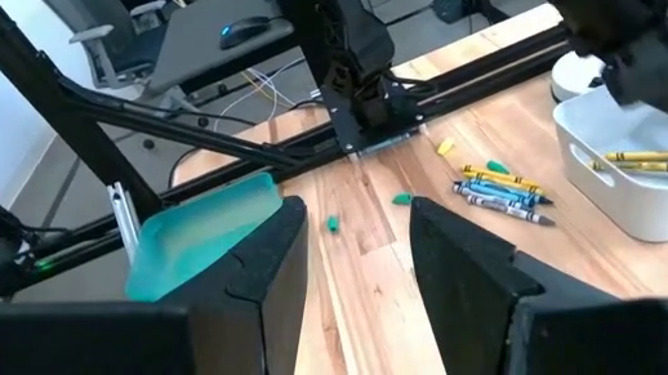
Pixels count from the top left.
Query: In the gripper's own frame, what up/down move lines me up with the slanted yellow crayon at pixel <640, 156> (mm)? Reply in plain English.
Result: The TCP, moving up or down in the gripper's own frame to center on the slanted yellow crayon at pixel <640, 156>, needs to go 107 millimeters down.
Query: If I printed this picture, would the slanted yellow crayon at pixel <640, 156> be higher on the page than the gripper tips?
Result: Yes.
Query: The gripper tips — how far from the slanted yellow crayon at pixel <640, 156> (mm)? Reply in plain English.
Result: Straight-line range from the fingertips to the slanted yellow crayon at pixel <640, 156>: 445 millimeters.
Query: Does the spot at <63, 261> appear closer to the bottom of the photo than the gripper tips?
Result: Yes.
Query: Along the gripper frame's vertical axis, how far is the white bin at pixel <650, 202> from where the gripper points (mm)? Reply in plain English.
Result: The gripper's vertical error to the white bin at pixel <650, 202>, expressed in its own frame, is 108 millimeters down.
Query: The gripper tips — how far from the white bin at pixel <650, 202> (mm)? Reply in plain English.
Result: Straight-line range from the fingertips to the white bin: 342 millimeters.
